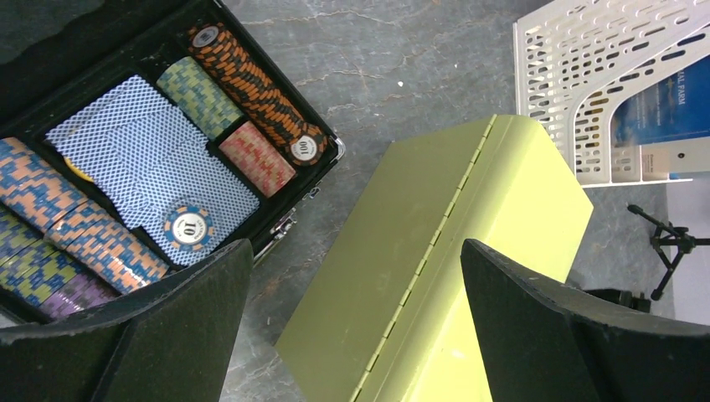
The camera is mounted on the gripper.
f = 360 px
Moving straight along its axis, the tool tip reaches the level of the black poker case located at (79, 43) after 195 mm.
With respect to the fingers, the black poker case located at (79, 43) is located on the left.
